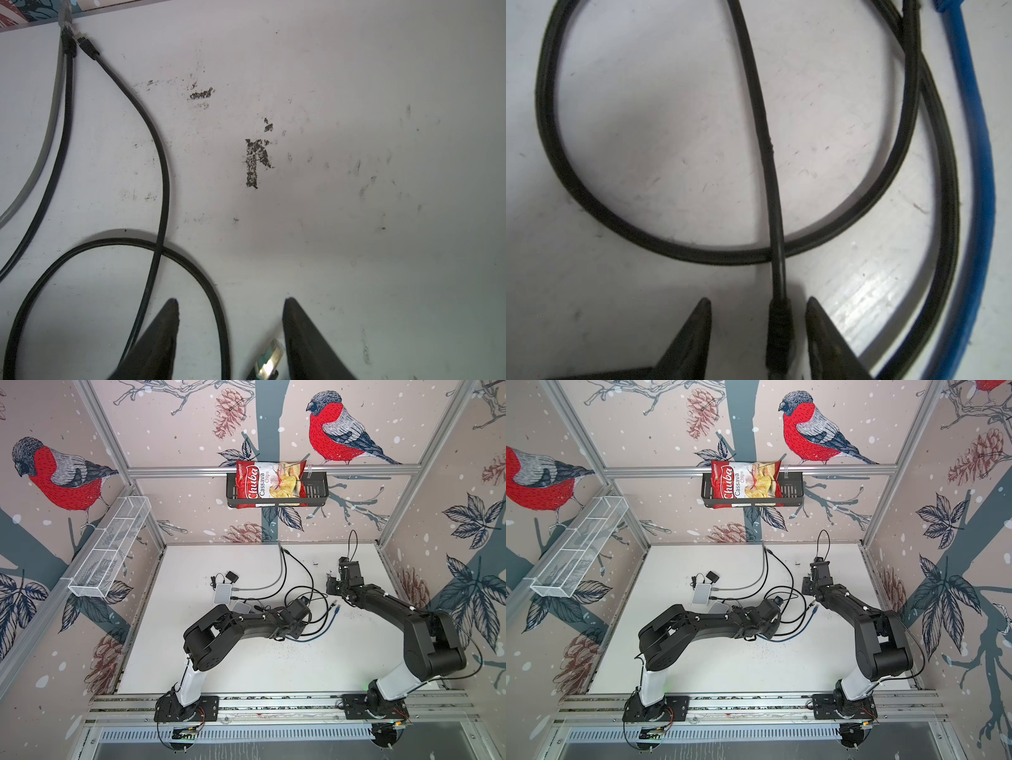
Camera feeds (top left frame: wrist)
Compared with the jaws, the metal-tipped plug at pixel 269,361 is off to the right.
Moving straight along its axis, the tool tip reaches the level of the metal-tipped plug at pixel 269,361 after 1.9 centimeters.
